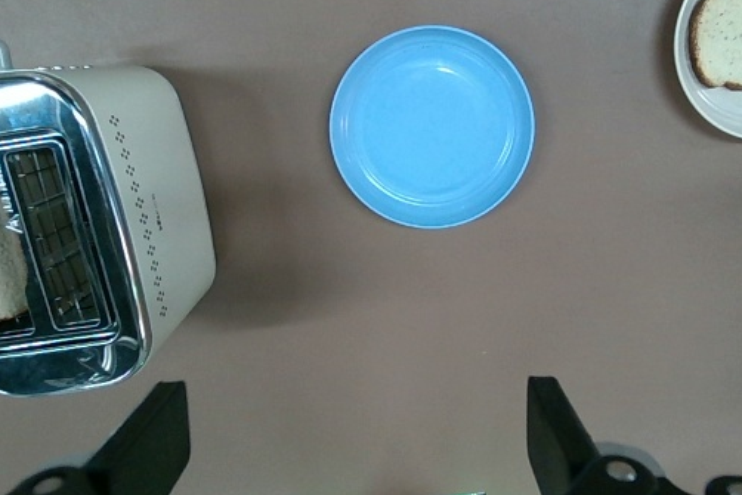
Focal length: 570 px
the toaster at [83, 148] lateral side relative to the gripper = left
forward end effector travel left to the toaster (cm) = 24.8
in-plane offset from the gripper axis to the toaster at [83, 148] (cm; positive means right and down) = -21.5, -5.8
